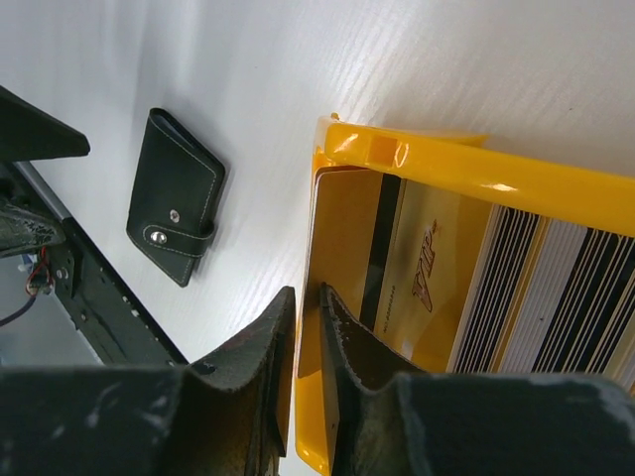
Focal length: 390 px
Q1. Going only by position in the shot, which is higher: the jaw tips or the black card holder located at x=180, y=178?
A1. the black card holder located at x=180, y=178

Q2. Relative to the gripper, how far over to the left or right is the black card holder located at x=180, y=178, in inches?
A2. 3.4 left

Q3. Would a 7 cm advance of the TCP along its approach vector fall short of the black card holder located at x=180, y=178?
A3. yep

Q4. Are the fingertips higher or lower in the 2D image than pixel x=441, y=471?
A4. higher

